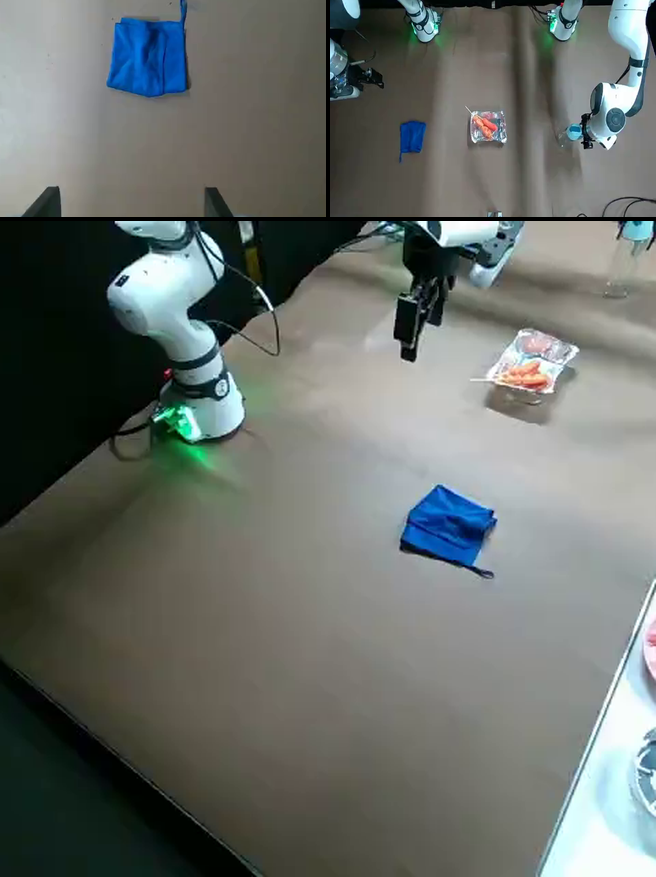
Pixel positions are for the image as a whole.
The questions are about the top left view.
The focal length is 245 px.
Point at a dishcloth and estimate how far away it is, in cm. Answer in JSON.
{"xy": [147, 56], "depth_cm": 49.3}
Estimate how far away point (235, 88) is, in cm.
52.4
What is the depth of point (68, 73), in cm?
52.0
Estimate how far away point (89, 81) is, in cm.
52.3
